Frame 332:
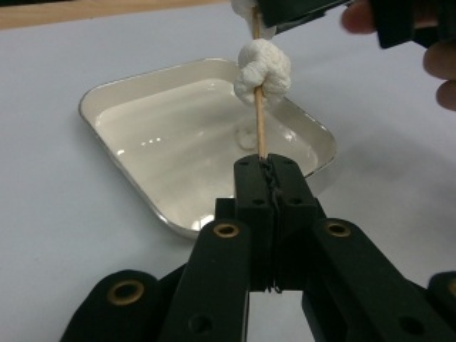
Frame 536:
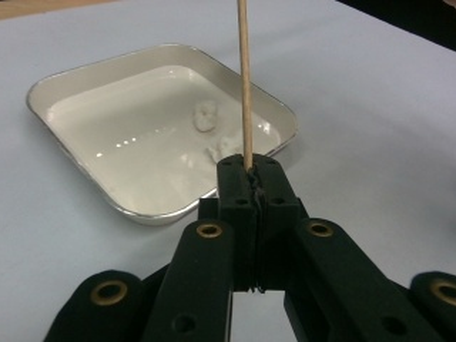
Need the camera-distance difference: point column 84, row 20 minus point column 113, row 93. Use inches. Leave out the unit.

3.1

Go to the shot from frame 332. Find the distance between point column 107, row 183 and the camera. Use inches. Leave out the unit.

7.8

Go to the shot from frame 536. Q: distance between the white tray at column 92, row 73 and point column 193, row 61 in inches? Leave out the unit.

3.5

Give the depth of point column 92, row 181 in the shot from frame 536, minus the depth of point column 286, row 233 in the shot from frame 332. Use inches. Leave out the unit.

3.6

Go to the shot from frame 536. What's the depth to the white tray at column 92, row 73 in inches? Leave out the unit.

9.4

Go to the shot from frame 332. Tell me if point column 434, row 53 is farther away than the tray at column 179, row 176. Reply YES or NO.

NO

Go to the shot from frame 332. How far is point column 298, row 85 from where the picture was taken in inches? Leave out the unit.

12.5

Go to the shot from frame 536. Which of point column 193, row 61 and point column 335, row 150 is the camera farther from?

point column 193, row 61

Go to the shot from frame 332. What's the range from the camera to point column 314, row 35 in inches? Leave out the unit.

16.1

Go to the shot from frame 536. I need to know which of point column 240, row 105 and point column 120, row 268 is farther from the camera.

point column 240, row 105

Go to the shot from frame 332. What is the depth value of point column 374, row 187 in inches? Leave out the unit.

9.3

